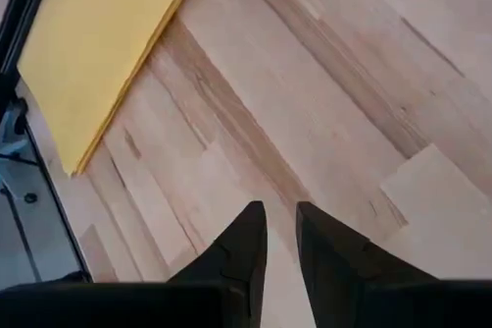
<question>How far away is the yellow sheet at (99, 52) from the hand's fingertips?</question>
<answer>The Euclidean distance from the gripper fingertips to the yellow sheet at (99, 52) is 36.5 centimeters.</answer>
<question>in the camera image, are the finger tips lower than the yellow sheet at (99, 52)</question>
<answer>Yes.</answer>
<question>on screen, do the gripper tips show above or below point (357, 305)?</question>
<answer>The gripper tips appear above point (357, 305) in the 2D image.</answer>
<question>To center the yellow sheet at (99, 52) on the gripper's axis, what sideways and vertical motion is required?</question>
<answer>The in-plane displacement from the gripper axis to the yellow sheet at (99, 52) amounts to 19.9 centimeters left and 4.6 centimeters up.</answer>
